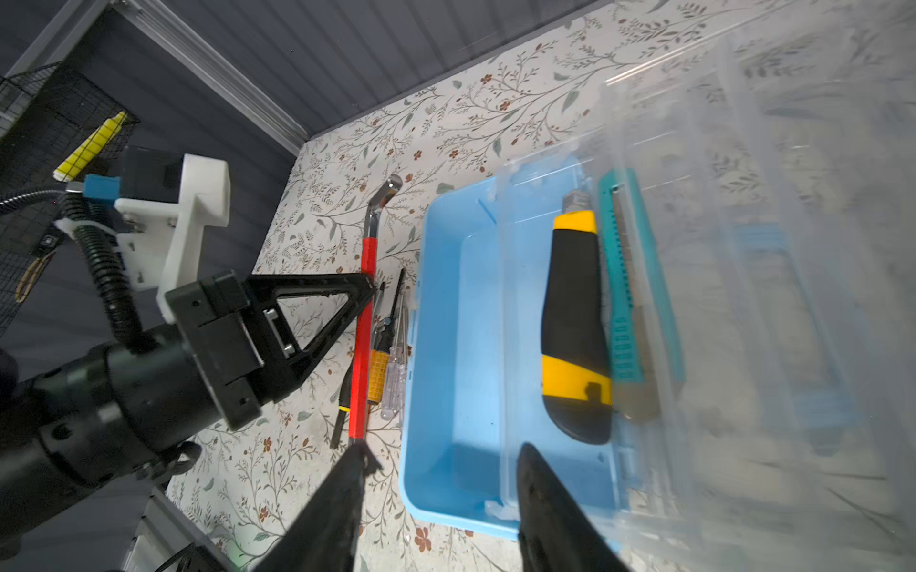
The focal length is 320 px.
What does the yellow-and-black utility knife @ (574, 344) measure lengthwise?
Roughly 6.2 inches
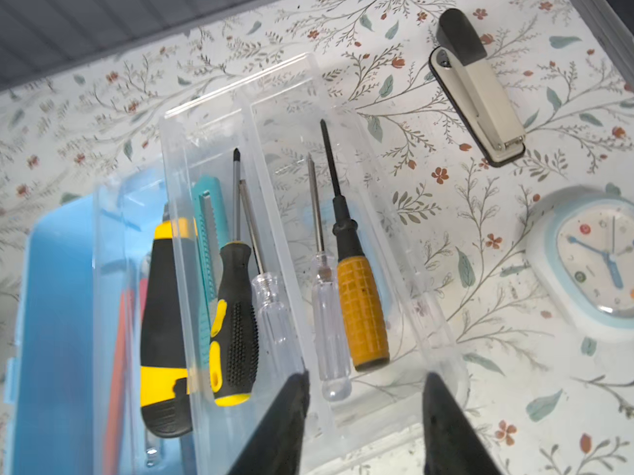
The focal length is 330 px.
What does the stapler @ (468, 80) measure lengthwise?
Roughly 5.9 inches
